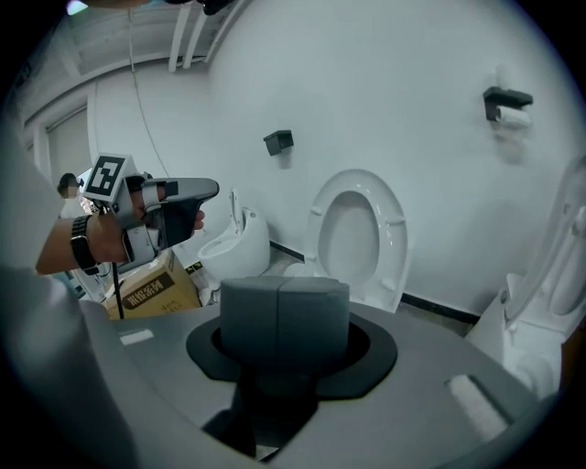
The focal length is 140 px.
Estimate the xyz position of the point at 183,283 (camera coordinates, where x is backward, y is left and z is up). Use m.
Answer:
(-0.908, 0.883, -0.441)

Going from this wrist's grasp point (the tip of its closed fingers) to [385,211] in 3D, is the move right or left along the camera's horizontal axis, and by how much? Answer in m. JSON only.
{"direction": "right", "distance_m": 0.245}

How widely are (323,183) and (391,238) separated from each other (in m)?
0.550

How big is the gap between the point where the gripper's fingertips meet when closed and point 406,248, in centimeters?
34.7

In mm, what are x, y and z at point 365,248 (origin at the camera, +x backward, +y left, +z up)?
(-417, -240, -63)

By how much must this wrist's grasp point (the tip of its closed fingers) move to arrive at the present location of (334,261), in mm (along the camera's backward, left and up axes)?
(-406, -170, -71)

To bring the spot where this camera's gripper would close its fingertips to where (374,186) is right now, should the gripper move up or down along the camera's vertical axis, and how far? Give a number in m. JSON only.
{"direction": "up", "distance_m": 0.165}

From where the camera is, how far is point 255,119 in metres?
0.894

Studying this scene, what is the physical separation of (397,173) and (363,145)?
19.4 cm

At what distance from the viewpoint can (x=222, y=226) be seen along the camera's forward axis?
1.683 m

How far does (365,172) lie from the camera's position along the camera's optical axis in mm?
331

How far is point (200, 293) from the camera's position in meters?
1.095

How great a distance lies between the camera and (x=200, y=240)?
61.25 inches

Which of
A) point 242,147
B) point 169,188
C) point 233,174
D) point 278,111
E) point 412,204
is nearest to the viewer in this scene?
point 169,188

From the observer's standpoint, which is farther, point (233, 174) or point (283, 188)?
point (233, 174)

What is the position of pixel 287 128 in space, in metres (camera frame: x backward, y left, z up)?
(-0.757, 0.027, 0.634)

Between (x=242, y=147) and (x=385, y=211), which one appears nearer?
(x=385, y=211)

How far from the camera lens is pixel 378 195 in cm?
31.7

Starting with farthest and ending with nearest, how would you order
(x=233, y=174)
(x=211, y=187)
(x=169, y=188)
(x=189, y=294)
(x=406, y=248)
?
(x=233, y=174)
(x=189, y=294)
(x=406, y=248)
(x=211, y=187)
(x=169, y=188)

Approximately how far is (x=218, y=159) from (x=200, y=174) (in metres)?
0.285

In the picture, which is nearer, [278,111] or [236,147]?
[278,111]

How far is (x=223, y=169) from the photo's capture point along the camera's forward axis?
153.7cm

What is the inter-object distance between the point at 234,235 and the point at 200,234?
2.203 ft

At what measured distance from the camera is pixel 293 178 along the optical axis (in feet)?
3.022

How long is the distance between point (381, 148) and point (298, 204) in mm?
637

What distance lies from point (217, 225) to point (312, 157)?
145.6 cm

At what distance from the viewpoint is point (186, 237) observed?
19.5cm
